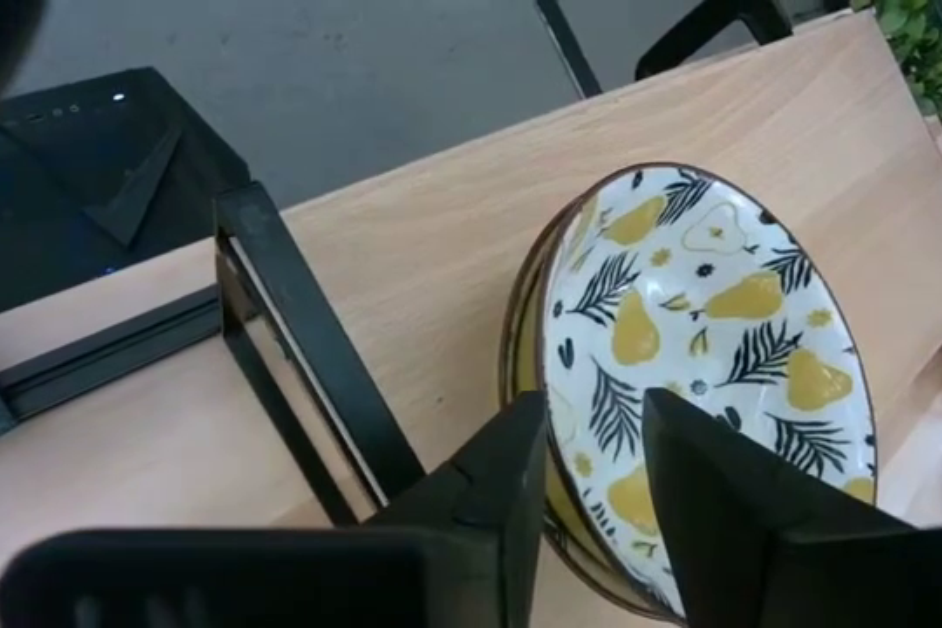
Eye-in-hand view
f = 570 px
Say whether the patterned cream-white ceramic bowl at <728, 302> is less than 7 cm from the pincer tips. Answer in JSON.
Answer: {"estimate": false}
